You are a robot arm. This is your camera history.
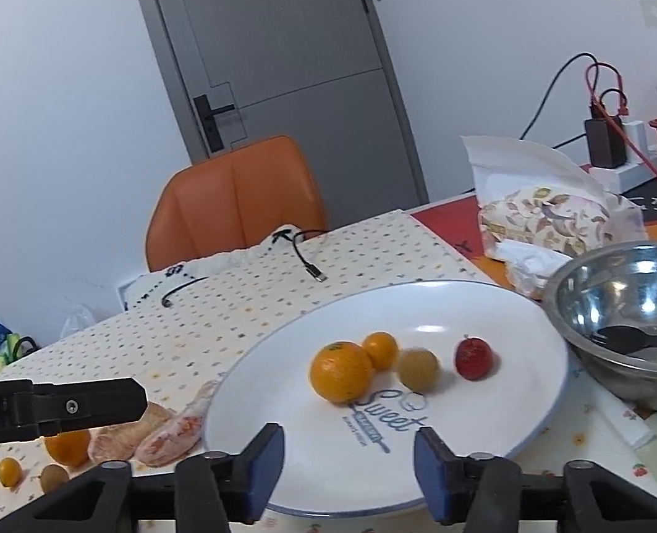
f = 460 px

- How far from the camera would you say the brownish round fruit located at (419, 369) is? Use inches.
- 10.4 inches.
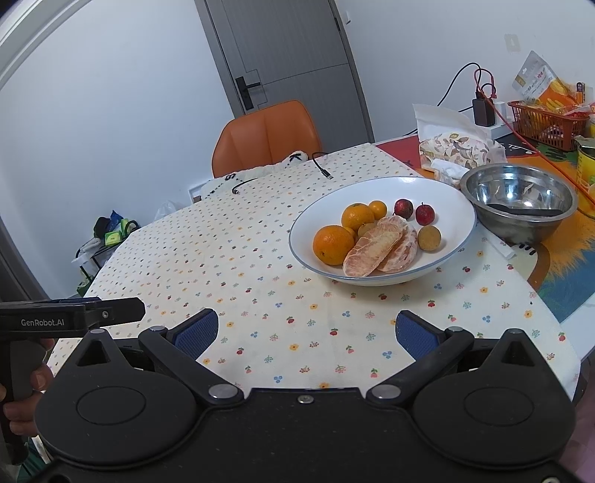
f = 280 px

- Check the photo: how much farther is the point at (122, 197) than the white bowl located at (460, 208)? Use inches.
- 57.9 inches.
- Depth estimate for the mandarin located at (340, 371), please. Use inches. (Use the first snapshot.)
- 10.6 inches.
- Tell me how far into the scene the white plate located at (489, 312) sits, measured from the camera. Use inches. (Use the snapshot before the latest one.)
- 11.1 inches.
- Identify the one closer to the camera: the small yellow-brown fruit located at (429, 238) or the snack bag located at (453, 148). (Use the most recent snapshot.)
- The small yellow-brown fruit.
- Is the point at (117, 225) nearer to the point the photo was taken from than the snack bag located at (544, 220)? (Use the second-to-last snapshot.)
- No.
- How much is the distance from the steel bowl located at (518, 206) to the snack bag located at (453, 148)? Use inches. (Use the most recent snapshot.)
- 5.9 inches.
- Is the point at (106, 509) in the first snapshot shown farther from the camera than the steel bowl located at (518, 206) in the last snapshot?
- No.
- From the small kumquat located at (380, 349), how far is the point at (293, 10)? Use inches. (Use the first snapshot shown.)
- 69.4 inches.
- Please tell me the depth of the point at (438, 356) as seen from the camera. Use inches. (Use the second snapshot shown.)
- 2.6 inches.
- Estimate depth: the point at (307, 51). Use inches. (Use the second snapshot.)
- 59.6 inches.
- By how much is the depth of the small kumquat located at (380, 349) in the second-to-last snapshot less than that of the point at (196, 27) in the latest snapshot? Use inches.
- 39.3 inches.
